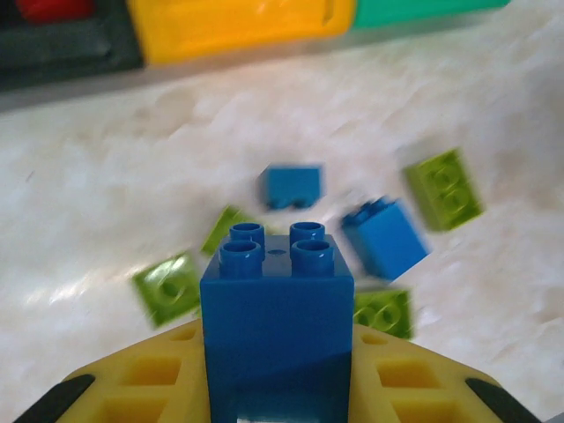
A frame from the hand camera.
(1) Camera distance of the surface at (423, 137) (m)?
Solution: About 0.247 metres.
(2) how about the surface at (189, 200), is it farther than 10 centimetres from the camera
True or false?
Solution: True
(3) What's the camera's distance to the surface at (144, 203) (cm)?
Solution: Its depth is about 20.7 centimetres.
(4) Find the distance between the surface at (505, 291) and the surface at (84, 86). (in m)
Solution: 0.314 metres
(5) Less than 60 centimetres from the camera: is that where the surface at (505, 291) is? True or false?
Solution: True
